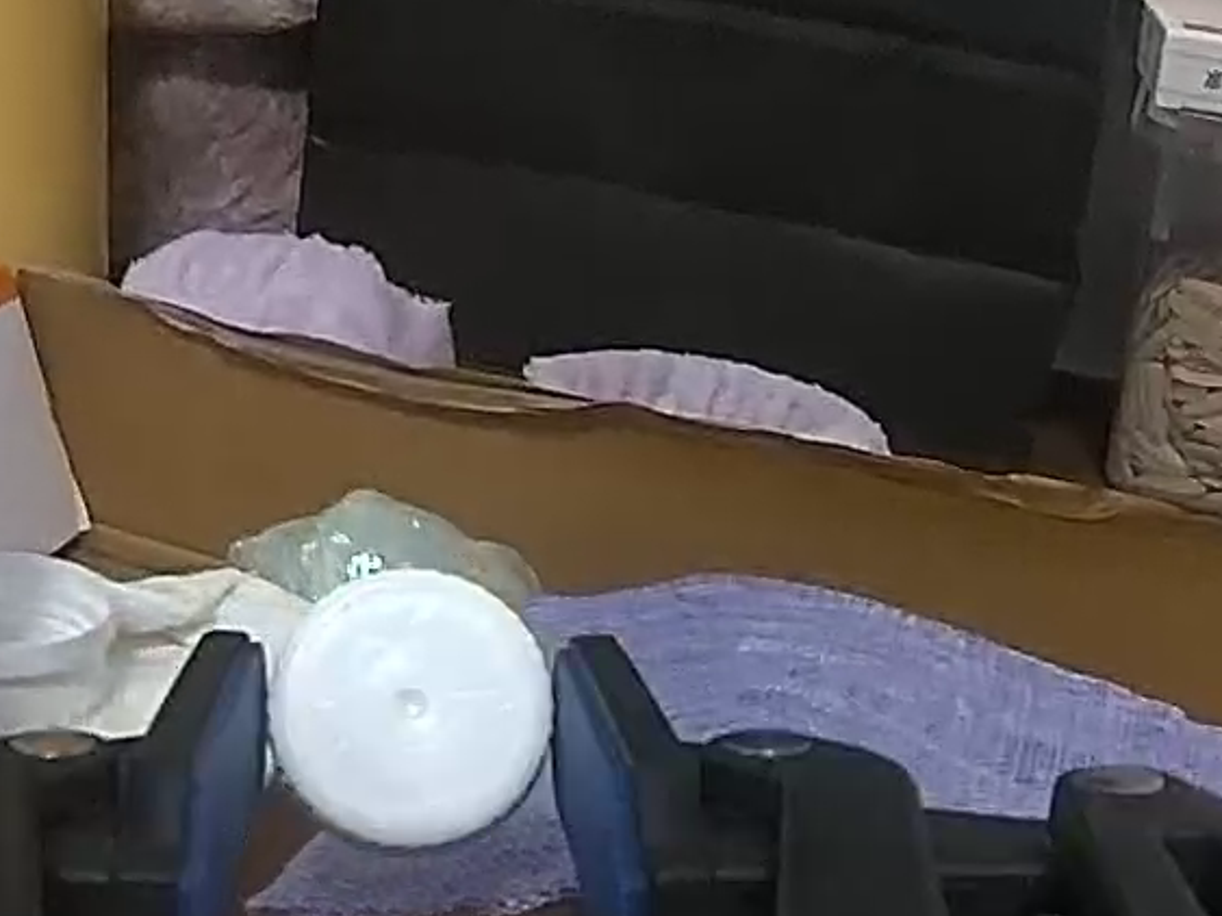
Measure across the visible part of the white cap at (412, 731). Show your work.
True span ~ 2.3 cm
Opposite edges: (412, 571), (412, 847)
Span in pixels = 847 - 571 = 276 px
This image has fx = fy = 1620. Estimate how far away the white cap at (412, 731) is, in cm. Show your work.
Distance = focal length * true span / span in pixels = 1620 * 2.3 / 276 = 13.5 cm
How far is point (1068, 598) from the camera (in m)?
0.302
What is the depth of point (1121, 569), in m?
0.296
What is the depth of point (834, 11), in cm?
46.5
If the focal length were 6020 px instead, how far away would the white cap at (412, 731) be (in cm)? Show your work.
Distance = focal length * true span / span in pixels = 6020 * 2.3 / 276 = 50.2 cm
